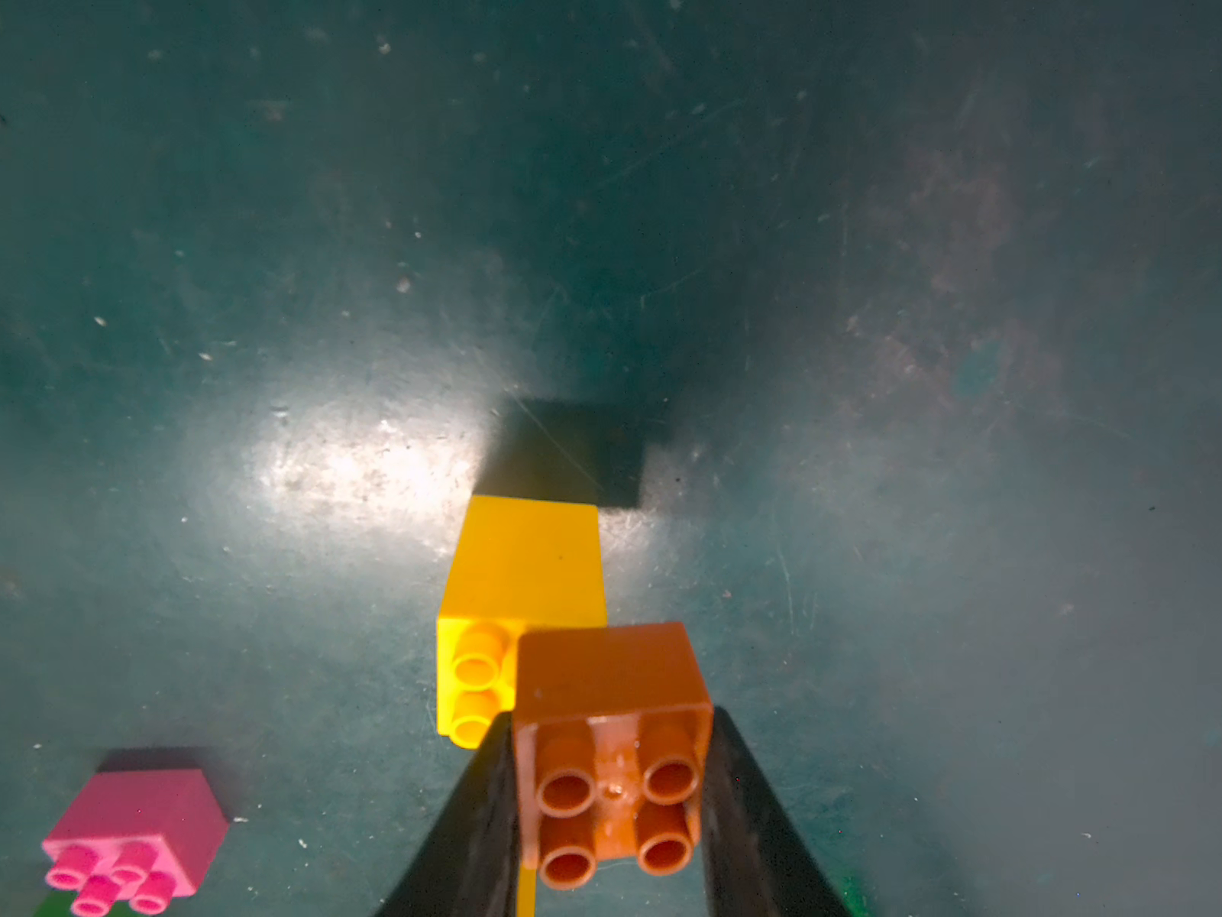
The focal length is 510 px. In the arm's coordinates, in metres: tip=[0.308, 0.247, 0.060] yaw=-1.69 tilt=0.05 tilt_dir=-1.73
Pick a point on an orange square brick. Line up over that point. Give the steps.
Orange square brick: pixel (613, 708)
Going straight down, the gripper lands at: (596, 745)
Offset right in the picture ~ 0.002 m
Offset up in the picture ~ 0.025 m
Picture right, in the arm's axes = (cos(yaw), sin(yaw)) = (cos(-1.69), sin(-1.69)) = (-0.119, -0.993)
Picture up, in the arm's axes = (-sin(yaw), cos(yaw)) = (0.993, -0.119)
Move = offset right * picture right + offset up * picture up = 0.002 * (-0.119, -0.993) + 0.025 * (0.993, -0.119) = (0.025, -0.005) m
Goal = tip + move = (0.308, 0.247) + (0.025, -0.005) = (0.333, 0.242) m
Distance to move = sqrt(0.025**2 + (-0.005)**2) = 0.025 m
Already lined up (within 0.02 m)? 0.025 >= 0.02, so no
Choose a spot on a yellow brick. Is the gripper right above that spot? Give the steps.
Yellow brick: pixel (527, 558)
Going straight down, the gripper lands at: (596, 745)
Offset right in the picture ~ -0.013 m
Offset up in the picture ~ 0.020 m
Picture right, in the arm's axes = (cos(yaw), sin(yaw)) = (cos(-1.69), sin(-1.69)) = (-0.119, -0.993)
Picture up, in the arm's axes = (-sin(yaw), cos(yaw)) = (0.993, -0.119)
Move = offset right * picture right + offset up * picture up = -0.013 * (-0.119, -0.993) + 0.020 * (0.993, -0.119) = (0.021, 0.011) m
Goal = tip + move = (0.308, 0.247) + (0.021, 0.011) = (0.329, 0.258) m
Distance to move = sqrt(0.021**2 + 0.011**2) = 0.024 m
Lined up (within 0.02 m)? 0.024 >= 0.02, so no
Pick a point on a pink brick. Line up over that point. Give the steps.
Pink brick: pixel (135, 842)
Going straight down, the gripper lands at: (596, 745)
Offset right in the picture ~ -0.132 m
Offset up in the picture ~ -0.073 m
Picture right, in the arm's axes = (cos(yaw), sin(yaw)) = (cos(-1.69), sin(-1.69)) = (-0.119, -0.993)
Picture up, in the arm's axes = (-sin(yaw), cos(yaw)) = (0.993, -0.119)
Move = offset right * picture right + offset up * picture up = -0.132 * (-0.119, -0.993) + (-0.073) * (0.993, -0.119) = (-0.057, 0.140) m
Goal = tip + move = (0.308, 0.247) + (-0.057, 0.140) = (0.251, 0.387) m
Distance to move = sqrt((-0.057)**2 + 0.140**2) = 0.151 m
Already lined up (within 0.02 m)? 0.151 >= 0.02, so no
